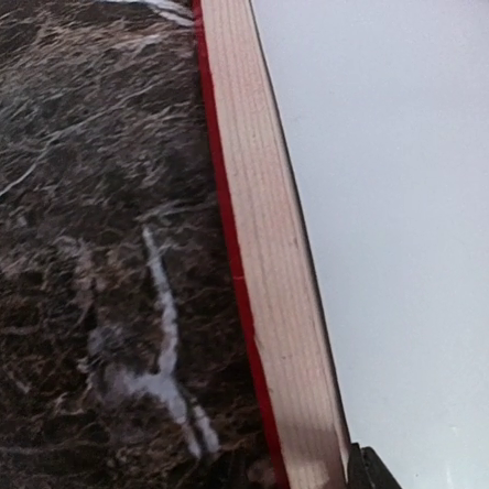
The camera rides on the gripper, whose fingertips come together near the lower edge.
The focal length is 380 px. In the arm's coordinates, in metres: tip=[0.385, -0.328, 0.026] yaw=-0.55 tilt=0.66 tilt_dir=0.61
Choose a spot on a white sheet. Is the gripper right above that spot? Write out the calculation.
White sheet: pixel (463, 220)
Going straight down, the gripper lands at: (295, 464)
Gap right in the image: about 0.072 m
Gap up in the image: about 0.077 m
Image right, in the arm's axes = (cos(yaw), sin(yaw)) = (cos(-0.55), sin(-0.55)) = (0.853, -0.523)
Image up, in the arm's axes = (-sin(yaw), cos(yaw)) = (0.523, 0.853)
Move = gap right * image right + gap up * image up = 0.072 * (0.853, -0.523) + 0.077 * (0.523, 0.853) = (0.102, 0.028) m
Target = tip + move = (0.385, -0.328) + (0.102, 0.028) = (0.487, -0.300) m
Length of the move = sqrt(0.102^2 + 0.028^2) = 0.106 m
Lined up (within 0.02 m)? 0.106 >= 0.02, so no
